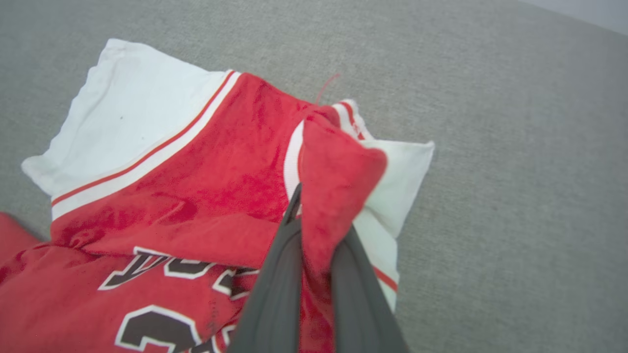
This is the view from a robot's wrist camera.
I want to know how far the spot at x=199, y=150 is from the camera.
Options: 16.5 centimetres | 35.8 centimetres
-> 16.5 centimetres
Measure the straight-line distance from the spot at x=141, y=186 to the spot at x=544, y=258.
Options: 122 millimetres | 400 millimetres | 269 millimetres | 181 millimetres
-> 269 millimetres
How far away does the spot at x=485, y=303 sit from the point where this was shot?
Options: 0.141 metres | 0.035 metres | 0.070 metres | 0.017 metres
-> 0.141 metres
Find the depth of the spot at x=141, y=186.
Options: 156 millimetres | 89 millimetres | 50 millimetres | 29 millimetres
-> 156 millimetres
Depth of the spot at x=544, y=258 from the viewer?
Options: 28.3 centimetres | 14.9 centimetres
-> 14.9 centimetres
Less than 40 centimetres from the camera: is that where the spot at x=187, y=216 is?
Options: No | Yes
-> Yes
